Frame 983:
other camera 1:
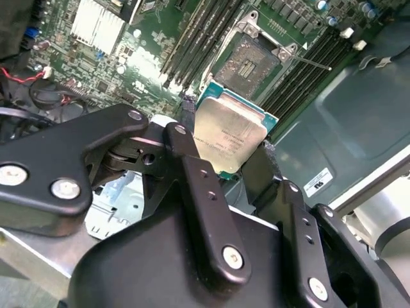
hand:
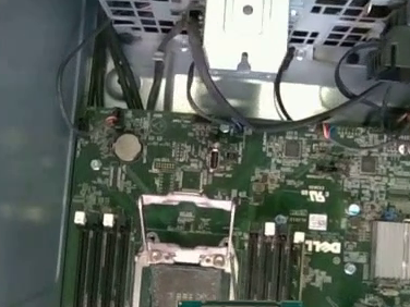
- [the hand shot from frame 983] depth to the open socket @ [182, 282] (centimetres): 31
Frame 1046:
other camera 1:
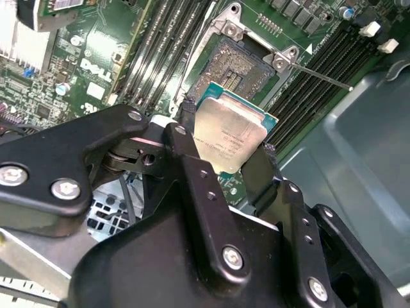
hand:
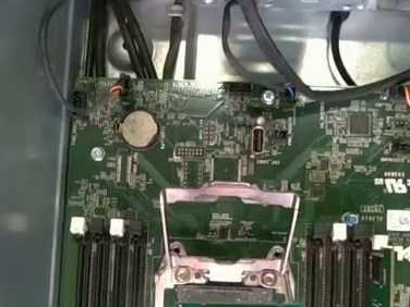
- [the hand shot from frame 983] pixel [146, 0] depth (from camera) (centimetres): 29
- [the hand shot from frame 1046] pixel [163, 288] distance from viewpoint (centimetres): 23
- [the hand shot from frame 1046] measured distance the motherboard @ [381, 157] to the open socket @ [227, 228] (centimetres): 10
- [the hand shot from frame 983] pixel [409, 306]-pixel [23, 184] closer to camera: pixel [23, 184]
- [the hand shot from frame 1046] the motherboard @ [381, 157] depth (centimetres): 24
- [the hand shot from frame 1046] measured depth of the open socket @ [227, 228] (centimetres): 24
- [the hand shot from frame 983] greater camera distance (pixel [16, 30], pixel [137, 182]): pixel [137, 182]
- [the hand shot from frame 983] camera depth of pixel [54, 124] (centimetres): 29
